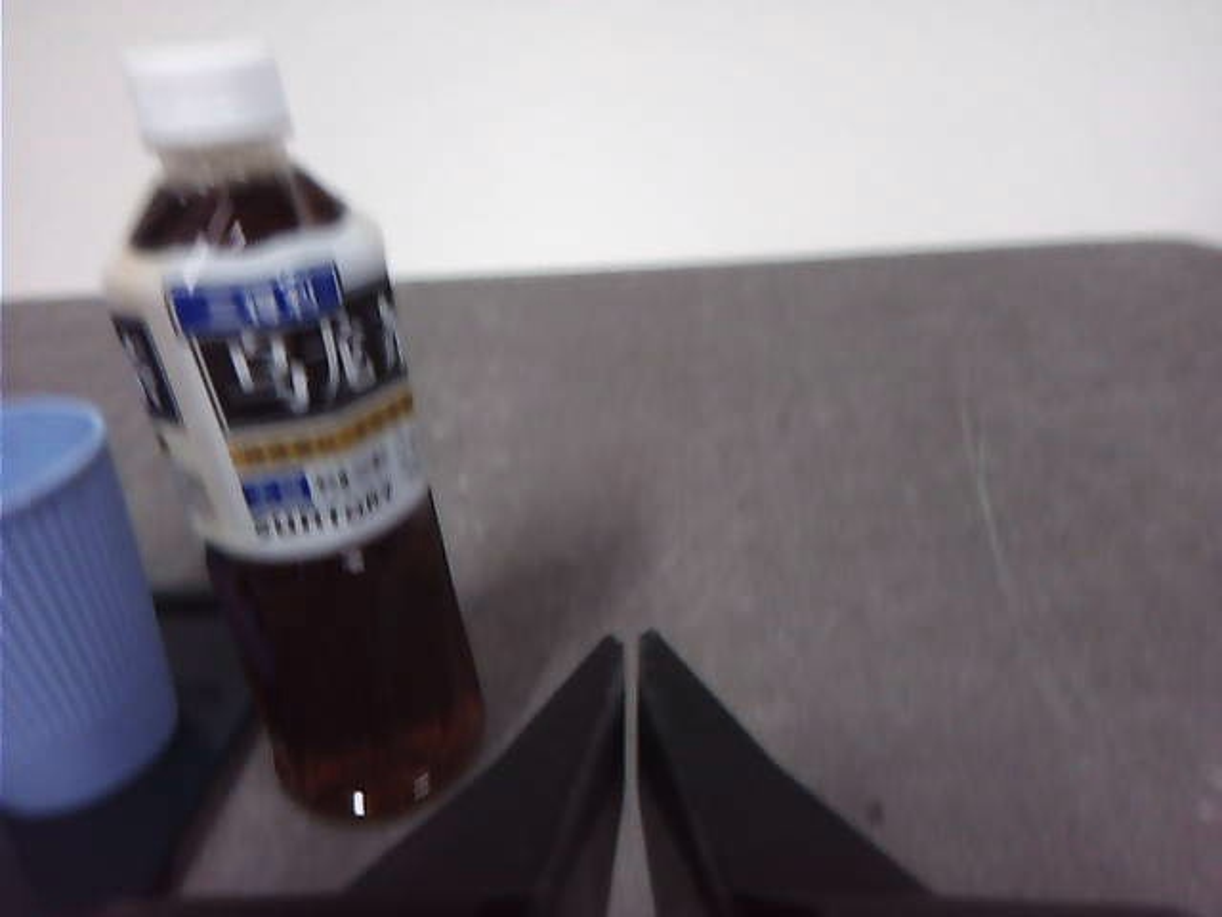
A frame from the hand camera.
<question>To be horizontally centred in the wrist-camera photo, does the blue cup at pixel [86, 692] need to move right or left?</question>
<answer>right</answer>
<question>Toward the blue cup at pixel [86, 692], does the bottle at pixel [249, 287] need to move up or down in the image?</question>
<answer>down</answer>
